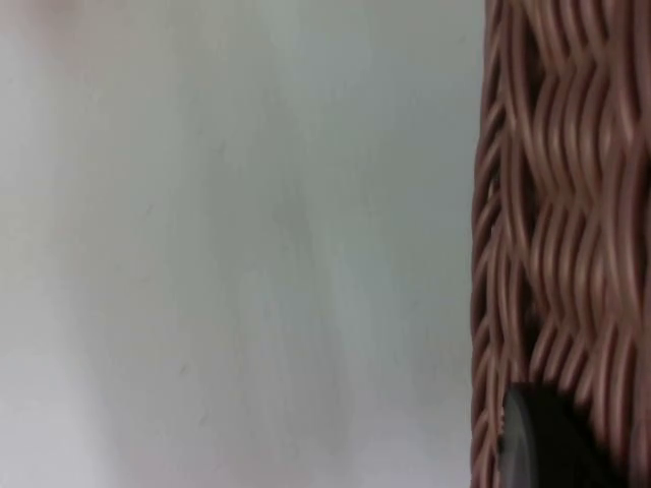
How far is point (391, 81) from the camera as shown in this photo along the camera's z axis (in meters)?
0.261

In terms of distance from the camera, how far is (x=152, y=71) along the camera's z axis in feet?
0.717

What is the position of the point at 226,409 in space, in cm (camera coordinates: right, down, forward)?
(-3.8, 5.7, 23.3)

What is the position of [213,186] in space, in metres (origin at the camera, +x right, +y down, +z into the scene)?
(-0.043, -0.025, 0.229)

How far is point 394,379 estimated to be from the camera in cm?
26.5

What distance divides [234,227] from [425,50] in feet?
0.376

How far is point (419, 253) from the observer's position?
269mm

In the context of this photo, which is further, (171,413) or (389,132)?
(389,132)

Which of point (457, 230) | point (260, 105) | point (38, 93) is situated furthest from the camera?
point (457, 230)

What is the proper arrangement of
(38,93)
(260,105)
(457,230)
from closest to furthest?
(38,93) < (260,105) < (457,230)

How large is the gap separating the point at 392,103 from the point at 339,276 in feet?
0.249

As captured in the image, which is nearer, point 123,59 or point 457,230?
point 123,59

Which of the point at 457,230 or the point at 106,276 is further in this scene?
the point at 457,230

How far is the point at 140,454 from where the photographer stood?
22.0cm

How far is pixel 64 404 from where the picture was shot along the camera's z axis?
0.686 ft

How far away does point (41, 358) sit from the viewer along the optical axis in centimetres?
20.5

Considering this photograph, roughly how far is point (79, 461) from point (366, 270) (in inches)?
4.97

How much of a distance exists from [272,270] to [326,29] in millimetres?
98

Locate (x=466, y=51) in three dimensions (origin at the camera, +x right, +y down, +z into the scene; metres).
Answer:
(0.060, -0.090, 0.278)

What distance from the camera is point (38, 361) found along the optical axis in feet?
0.673

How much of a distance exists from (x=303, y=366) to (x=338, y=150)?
8.7 cm

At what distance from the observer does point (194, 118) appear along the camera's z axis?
225 millimetres
